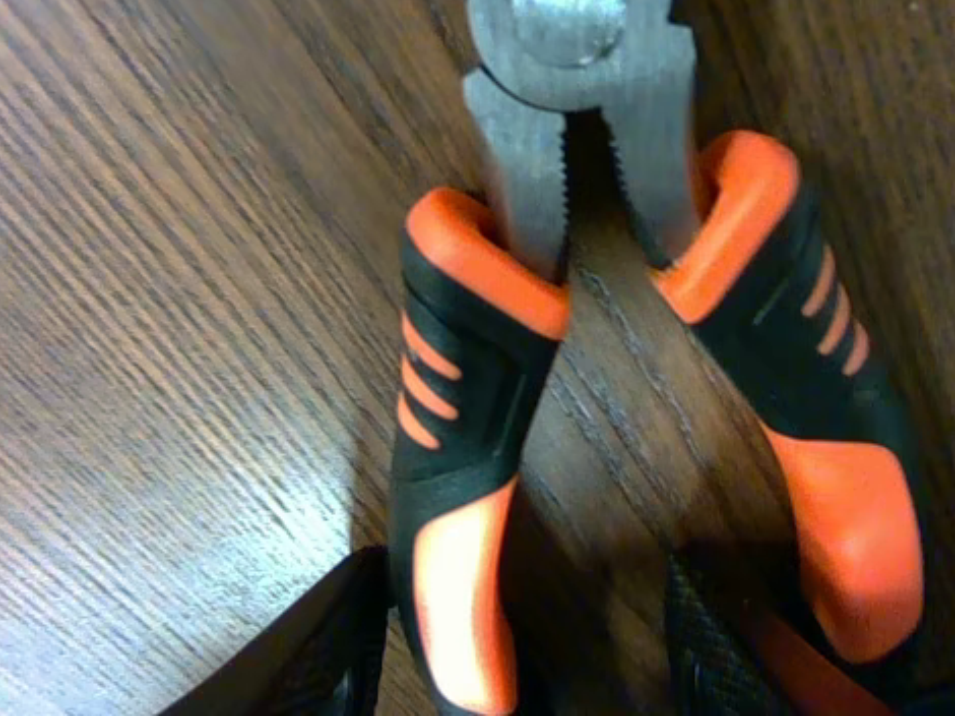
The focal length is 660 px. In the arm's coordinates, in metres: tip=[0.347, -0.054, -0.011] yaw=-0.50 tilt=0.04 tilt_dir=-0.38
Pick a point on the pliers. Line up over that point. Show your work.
Pliers: pixel (580, 43)
Going straight down, the gripper lands at: (522, 574)
Offset right in the image ≈ 0.004 m
Offset up in the image ≈ 0.072 m
Image right, in the arm's axes = (cos(yaw), sin(yaw)) = (cos(-0.50), sin(-0.50)) = (0.878, -0.479)
Image up, in the arm's axes = (-sin(yaw), cos(yaw)) = (0.479, 0.878)
Move = offset right × image right + offset up × image up = 0.004 × (0.878, -0.479) + 0.072 × (0.479, 0.878) = (0.038, 0.061) m
Goal = tip + move = (0.347, -0.054) + (0.038, 0.061) = (0.385, 0.007) m
Distance to move = √(0.038² + 0.061²) = 0.072 m
Lined up before moving (within 0.02 m)? 0.072 ≥ 0.02, so no
